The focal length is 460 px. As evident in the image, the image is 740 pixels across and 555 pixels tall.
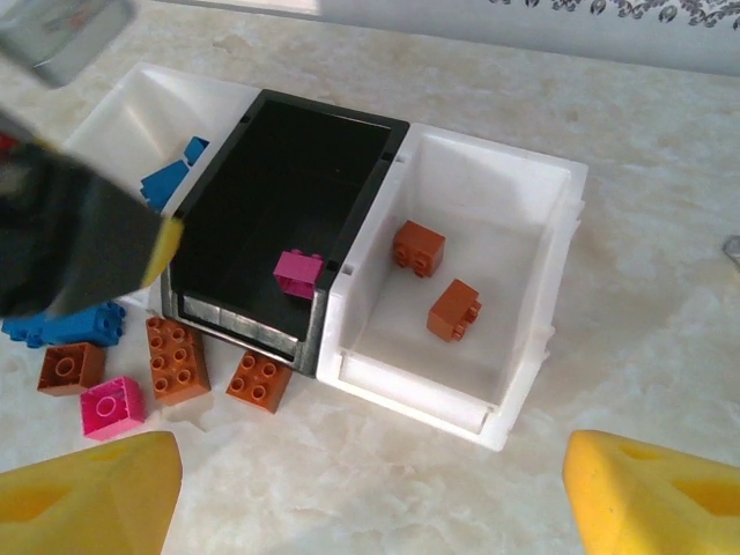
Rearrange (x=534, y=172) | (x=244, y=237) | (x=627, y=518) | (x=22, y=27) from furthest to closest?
(x=244, y=237) → (x=534, y=172) → (x=22, y=27) → (x=627, y=518)

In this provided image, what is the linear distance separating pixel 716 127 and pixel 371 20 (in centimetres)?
35.4

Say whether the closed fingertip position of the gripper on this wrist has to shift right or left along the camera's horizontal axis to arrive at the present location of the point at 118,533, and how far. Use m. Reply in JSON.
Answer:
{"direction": "left", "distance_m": 0.041}

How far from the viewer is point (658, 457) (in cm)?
7.7

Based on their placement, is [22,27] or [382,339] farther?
[382,339]

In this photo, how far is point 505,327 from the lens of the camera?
32.4 centimetres

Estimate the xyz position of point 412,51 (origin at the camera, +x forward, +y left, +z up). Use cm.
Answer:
(46.9, -4.4, 24.0)

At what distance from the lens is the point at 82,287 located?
0.17m

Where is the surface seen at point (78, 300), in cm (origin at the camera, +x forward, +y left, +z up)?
(17.5, 11.3, -0.7)

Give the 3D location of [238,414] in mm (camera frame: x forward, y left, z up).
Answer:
(314, 91, -91)

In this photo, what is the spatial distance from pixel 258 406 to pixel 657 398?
26.2 cm

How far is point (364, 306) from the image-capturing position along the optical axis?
0.31m

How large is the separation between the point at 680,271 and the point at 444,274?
174 millimetres

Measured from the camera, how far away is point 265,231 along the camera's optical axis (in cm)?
37.6

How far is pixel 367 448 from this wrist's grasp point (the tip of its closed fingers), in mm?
216

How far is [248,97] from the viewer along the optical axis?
1.129 ft

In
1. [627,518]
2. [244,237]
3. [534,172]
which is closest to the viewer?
[627,518]

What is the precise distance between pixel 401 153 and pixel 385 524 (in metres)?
0.24

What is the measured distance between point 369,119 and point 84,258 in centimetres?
21.5

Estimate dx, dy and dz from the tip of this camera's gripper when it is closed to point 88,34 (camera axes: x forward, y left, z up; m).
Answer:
(0.059, 0.096, 0.120)

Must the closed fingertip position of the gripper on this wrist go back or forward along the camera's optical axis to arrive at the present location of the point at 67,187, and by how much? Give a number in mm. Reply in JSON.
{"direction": "forward", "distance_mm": 62}

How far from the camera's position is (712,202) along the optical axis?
0.36 metres

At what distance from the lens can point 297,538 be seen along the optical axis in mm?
276

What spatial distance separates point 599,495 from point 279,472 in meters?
0.25

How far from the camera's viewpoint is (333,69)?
467 millimetres

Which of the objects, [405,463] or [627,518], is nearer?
[627,518]
